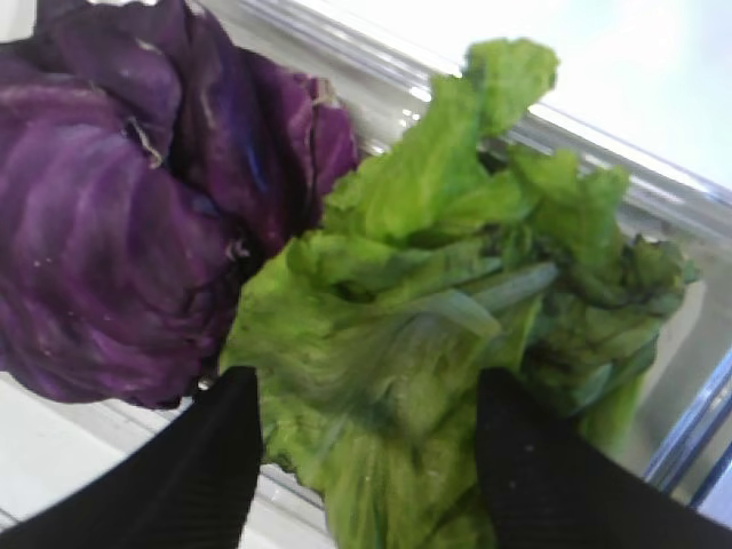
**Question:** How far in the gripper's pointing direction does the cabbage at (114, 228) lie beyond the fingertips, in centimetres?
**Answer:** 1.8 centimetres more.

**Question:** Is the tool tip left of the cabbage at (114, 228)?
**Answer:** Nope.

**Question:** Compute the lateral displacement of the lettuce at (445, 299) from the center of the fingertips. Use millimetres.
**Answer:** 15 millimetres to the right, approximately.

